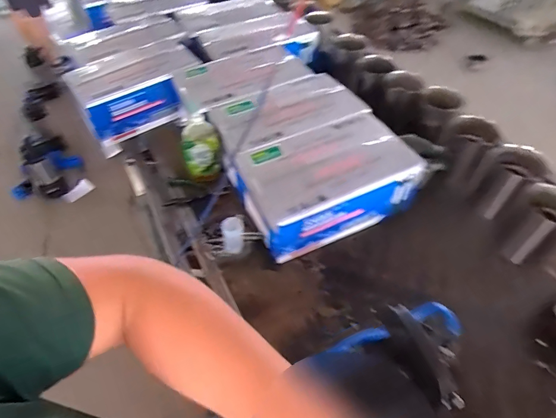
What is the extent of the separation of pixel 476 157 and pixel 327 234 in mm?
484

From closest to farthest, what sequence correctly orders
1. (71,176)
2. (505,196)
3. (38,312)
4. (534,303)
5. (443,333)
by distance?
1. (38,312)
2. (443,333)
3. (534,303)
4. (505,196)
5. (71,176)

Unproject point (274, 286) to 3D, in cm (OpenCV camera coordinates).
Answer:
(-1.0, 18.4, 88.6)

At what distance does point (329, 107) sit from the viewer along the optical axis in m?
1.053

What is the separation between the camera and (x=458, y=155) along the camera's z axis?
110.4cm

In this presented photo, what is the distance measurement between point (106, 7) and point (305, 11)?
0.896m

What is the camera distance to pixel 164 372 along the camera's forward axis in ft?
1.134

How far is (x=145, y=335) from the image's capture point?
0.345 metres

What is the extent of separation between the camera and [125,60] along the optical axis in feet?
4.077

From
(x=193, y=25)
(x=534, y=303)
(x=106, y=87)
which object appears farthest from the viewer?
(x=193, y=25)

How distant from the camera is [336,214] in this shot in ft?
2.905

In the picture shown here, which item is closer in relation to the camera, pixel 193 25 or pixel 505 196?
pixel 505 196

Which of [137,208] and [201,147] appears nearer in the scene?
[201,147]

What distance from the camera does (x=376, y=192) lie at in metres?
0.893

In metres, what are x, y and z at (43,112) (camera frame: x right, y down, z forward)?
(-1.447, -0.594, 2.172)

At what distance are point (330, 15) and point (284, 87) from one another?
59.3 cm

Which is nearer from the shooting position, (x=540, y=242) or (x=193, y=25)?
(x=540, y=242)

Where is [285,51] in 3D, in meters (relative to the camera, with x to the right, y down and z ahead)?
(0.023, -0.556, 1.309)

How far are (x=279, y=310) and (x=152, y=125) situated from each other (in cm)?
79.1

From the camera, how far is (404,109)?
119.6cm

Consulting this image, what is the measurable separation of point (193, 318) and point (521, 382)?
732mm

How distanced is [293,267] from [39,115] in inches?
81.81

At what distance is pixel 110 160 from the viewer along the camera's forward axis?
229.3 centimetres
